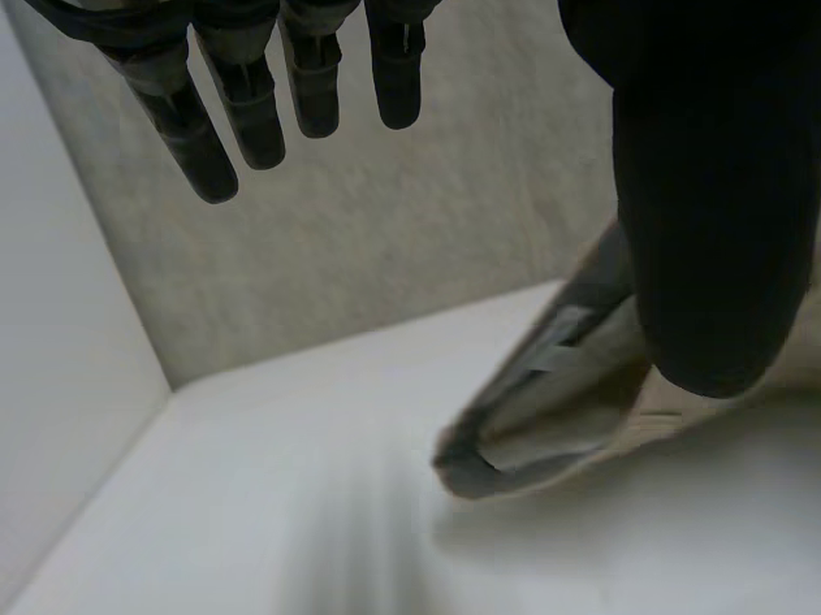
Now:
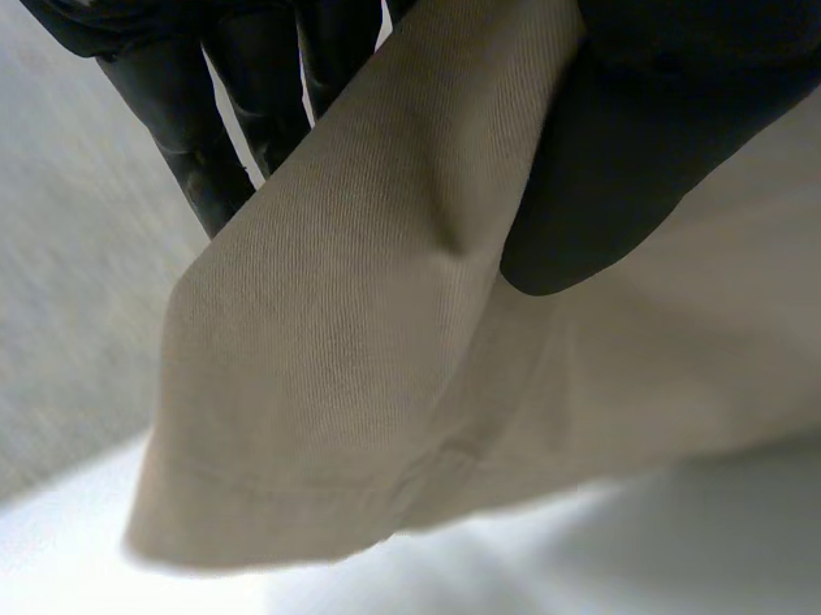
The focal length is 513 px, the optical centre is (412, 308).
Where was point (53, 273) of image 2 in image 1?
[363, 186]
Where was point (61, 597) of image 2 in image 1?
[363, 419]
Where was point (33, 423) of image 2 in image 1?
[329, 295]
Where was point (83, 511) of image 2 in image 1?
[364, 367]
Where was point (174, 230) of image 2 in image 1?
[454, 164]
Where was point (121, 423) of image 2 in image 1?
[385, 309]
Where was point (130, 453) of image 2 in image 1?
[390, 334]
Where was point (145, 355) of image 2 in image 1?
[411, 261]
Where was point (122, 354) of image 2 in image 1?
[396, 257]
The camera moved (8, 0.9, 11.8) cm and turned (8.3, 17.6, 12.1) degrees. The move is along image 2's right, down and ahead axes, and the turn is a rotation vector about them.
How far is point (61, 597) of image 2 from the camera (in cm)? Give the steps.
Same point in image 1: (363, 419)
Lens distortion: small
Without the rotation = (363, 419) rotated by (-8.3, -17.6, -12.1) degrees = (225, 539)
Disparity in x = 225 - 61 = 164 px
Pixels from centre = 225 - 412 = -187 px
Depth = (focal length * move right - pixels from centre * move ahead) / disparity = (513 * 8 - (-187) * 11.8) / 164 = (4104 - (-2206.6)) / 164 = 6310.6 / 164 = 38.5 cm
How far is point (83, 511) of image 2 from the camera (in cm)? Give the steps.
Same point in image 1: (364, 367)
Lens distortion: small
Without the rotation = (364, 367) rotated by (-8.3, -17.6, -12.1) degrees = (216, 480)
Disparity in x = 216 - 83 = 133 px
Pixels from centre = 216 - 412 = -196 px
Depth = (focal length * move right - pixels from centre * move ahead) / disparity = (513 * 8 - (-196) * 11.8) / 133 = (4104 - (-2312.8)) / 133 = 6416.8 / 133 = 48.2 cm
